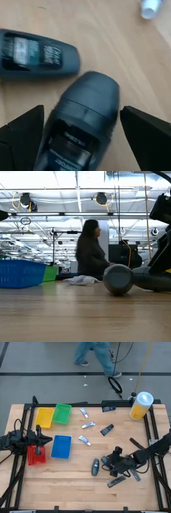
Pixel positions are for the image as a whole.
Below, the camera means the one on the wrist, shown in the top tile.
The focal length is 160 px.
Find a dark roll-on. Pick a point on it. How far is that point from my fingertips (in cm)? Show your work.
Where the fingertips would meet: pixel (81, 111), depth: about 10.9 cm
Dark roll-on: pixel (77, 127), depth: about 9.3 cm
Forward = object depth - fingertip depth = 9.3 - 10.9 = -1.6 cm
Right of the fingertips: about -0.4 cm
Down from the fingertips: about 0.6 cm
Total distance = sqrt(forward^2 + right^2 + down^2) = sqrt((-1.6)^2 + (-0.4)^2 + 0.6^2) = 1.8 cm
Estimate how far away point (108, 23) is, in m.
0.194
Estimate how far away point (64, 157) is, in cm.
9.0
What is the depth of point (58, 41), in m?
0.147
